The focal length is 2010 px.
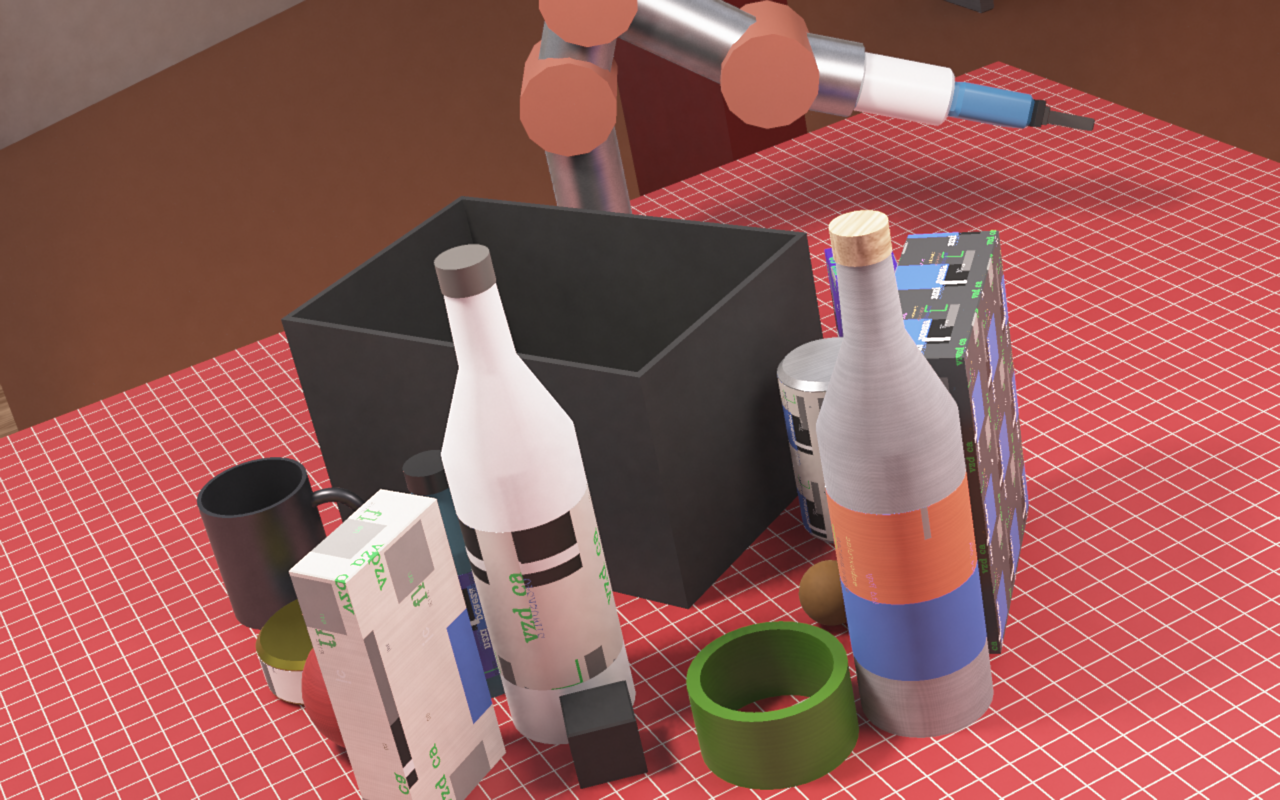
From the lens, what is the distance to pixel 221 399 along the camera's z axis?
166.9cm

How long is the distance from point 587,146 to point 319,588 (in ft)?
1.945

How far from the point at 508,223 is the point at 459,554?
0.370 meters

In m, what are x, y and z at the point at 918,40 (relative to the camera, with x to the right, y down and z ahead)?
(0.585, -0.755, 4.232)

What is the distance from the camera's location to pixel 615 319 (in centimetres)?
147.0

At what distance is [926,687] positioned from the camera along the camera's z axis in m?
1.111

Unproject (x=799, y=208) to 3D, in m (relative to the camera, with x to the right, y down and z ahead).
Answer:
(0.142, -0.170, 1.790)

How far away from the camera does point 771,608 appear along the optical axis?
1.264 meters

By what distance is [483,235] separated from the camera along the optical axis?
1.505 m

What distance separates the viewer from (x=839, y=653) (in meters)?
1.130

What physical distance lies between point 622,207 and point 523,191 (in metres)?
2.321

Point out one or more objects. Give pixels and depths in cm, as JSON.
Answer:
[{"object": "ball", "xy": [823, 594], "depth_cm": 121.3}]

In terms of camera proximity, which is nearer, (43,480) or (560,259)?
(560,259)

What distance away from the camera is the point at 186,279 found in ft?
12.574

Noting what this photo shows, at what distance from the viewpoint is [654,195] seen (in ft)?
6.157

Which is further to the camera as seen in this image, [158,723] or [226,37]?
[226,37]

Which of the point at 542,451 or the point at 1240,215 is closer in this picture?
the point at 542,451

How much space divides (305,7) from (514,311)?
3979 millimetres
